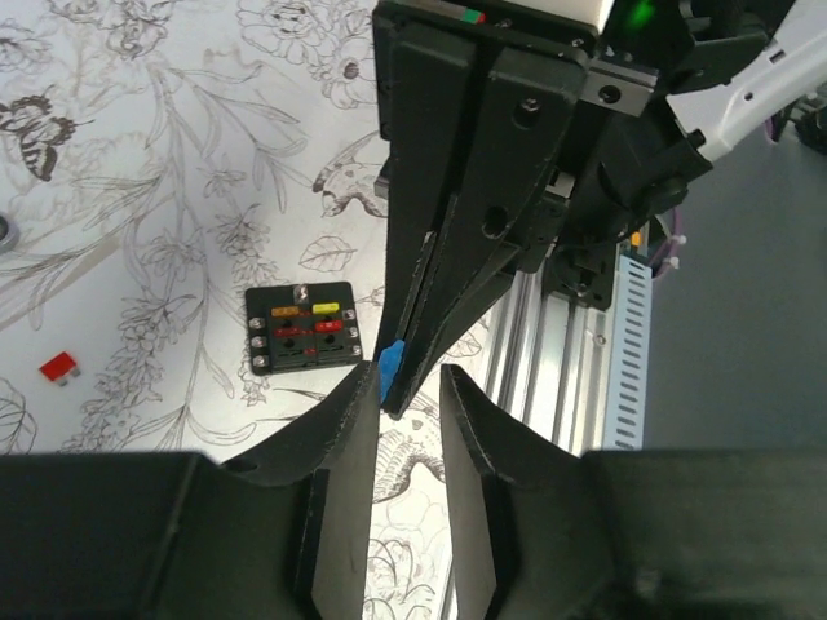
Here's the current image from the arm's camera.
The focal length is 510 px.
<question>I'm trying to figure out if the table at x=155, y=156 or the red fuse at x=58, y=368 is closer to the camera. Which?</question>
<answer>red fuse</answer>
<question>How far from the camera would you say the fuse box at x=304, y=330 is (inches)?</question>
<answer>15.1</answer>
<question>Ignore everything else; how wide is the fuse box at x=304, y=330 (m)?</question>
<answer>0.084</answer>
